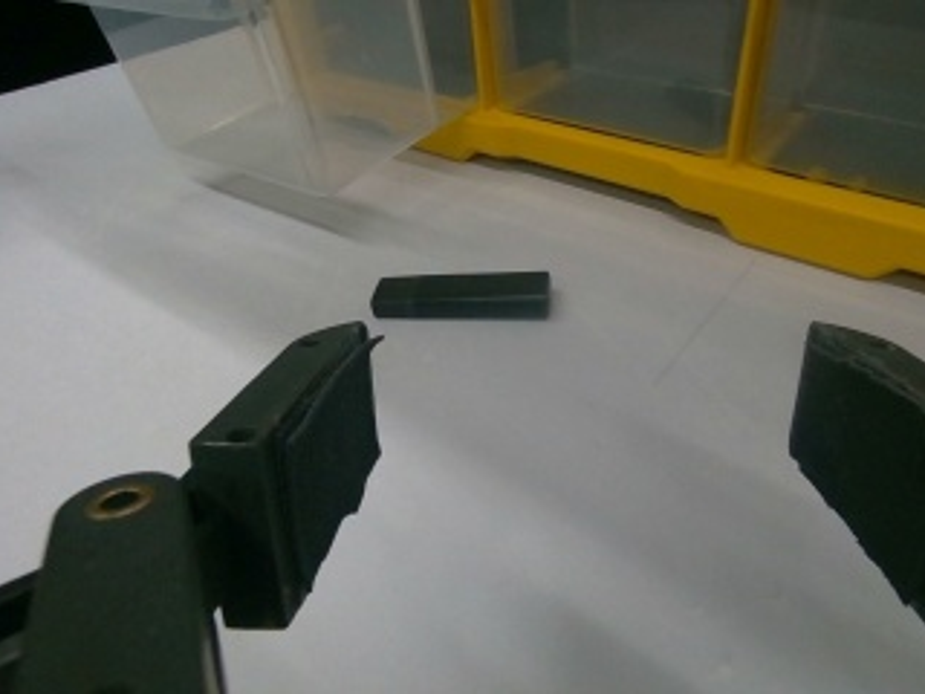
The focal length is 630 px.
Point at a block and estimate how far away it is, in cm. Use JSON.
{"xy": [463, 299], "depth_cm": 21.0}
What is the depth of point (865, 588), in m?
0.137
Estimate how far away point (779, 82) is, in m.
0.214
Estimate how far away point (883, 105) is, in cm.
19.9
